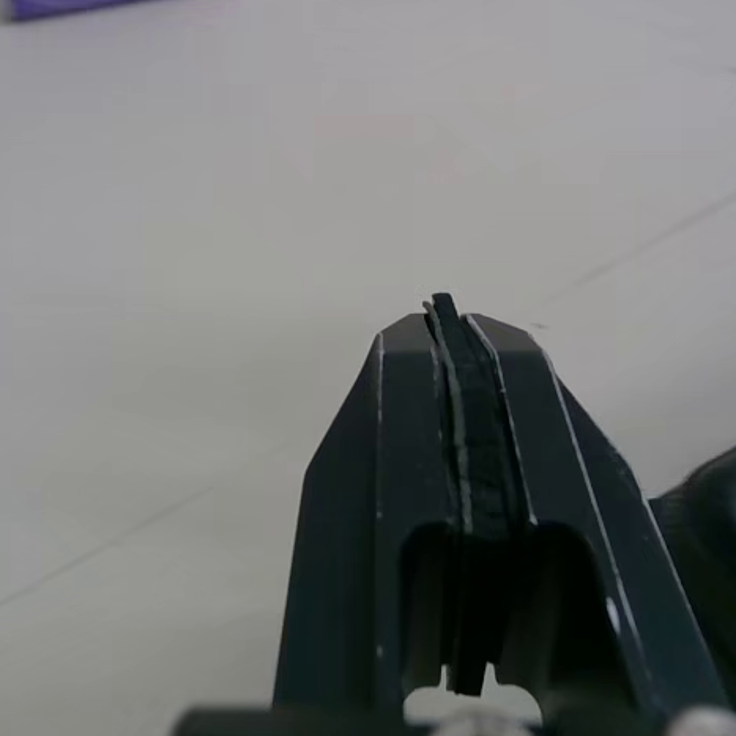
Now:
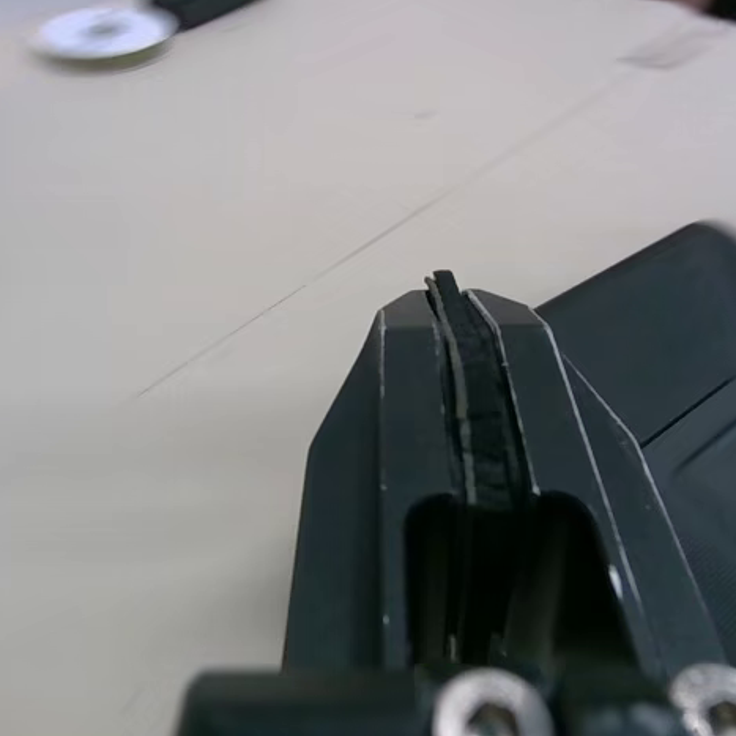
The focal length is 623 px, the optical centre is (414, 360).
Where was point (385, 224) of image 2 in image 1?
[708, 147]
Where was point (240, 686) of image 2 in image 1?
on the gripper
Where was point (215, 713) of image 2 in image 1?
on the gripper
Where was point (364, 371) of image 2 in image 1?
on the gripper
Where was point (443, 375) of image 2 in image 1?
on the gripper
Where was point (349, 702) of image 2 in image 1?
on the gripper
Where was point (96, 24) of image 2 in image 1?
out of view
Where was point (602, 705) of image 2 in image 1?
on the gripper
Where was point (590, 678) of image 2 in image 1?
on the gripper
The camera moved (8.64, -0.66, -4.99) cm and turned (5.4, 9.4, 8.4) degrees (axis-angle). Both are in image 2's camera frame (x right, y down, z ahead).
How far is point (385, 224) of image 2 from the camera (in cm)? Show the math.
In image 1: (708, 147)
Lens distortion: small
Without the rotation = (708, 147) rotated by (-5.4, -9.4, -8.4) degrees = (558, 191)
Disparity in x = 558 - 385 = 173 px
Pixels from centre = 558 - 414 = 144 px
Depth = (focal length * move right - pixels from centre * move ahead) / disparity = (623 * 8.64 - 144 * (-4.99)) / 173 = (5382.72 - (-718.56)) / 173 = 6101.28 / 173 = 35.3 cm
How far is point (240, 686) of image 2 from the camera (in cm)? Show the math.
In image 1: it moves with the camera, so can't triangulate
Depth by eye ~ 5.3 cm
